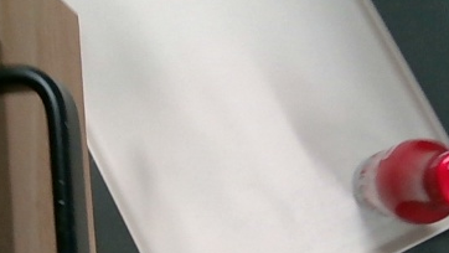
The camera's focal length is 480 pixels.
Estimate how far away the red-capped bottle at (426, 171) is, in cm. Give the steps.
Physical size: about 4.8 cm
Edge pixels: (426, 140), (426, 222)
Apparent size = 222 - 140 = 82 px
Depth = focal length * physical size / apparent size = 480 * 4.8 / 82 = 28.1 cm
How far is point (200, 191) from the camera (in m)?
0.417
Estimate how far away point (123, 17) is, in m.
0.429
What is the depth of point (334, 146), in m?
0.408
